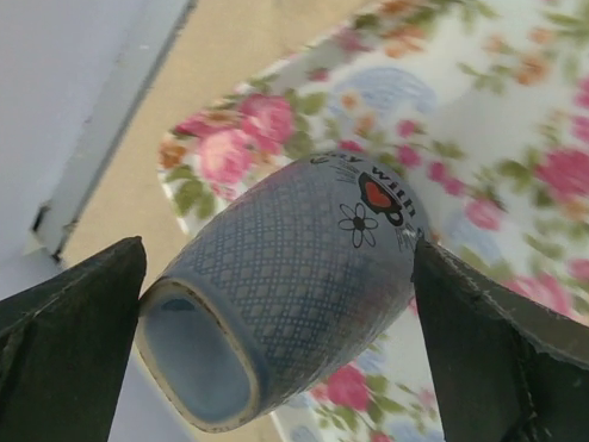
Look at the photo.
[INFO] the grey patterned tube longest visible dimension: 0.098 meters.
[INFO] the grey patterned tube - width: 0.055 meters.
